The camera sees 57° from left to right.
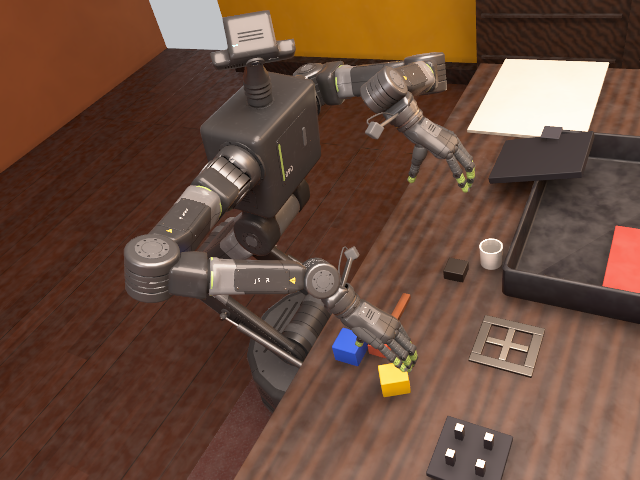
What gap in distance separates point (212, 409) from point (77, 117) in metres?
2.977

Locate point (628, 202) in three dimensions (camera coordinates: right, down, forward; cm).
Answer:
(80.9, -9.8, 154.3)

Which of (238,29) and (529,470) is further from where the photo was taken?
(238,29)

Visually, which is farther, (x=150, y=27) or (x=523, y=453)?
(x=150, y=27)

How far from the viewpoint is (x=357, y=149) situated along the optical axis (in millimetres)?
3303

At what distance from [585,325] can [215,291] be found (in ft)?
2.685

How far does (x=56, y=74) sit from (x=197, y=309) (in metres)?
2.511

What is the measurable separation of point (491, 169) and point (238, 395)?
4.034 ft

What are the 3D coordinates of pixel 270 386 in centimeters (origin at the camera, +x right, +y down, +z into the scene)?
(-16.0, 47.4, 190.5)

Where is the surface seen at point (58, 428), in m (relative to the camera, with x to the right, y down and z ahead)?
(-1.006, 0.725, 2.262)

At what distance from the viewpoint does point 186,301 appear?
265.1 centimetres

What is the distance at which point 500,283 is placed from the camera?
143.2 cm

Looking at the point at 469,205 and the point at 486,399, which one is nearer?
the point at 486,399

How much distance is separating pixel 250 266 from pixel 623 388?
2.554 feet

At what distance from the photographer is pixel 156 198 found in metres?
3.325

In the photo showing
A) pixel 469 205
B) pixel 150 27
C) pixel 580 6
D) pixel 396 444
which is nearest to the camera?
pixel 396 444

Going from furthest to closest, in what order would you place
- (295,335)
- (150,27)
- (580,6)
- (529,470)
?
(150,27)
(580,6)
(295,335)
(529,470)

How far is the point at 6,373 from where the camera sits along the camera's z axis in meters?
2.532

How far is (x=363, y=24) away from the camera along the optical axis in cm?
375.0

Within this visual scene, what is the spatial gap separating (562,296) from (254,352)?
42.30 inches

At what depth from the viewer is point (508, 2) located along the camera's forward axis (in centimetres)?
286.2

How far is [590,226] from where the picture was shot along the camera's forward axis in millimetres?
1505

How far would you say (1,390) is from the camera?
8.086ft
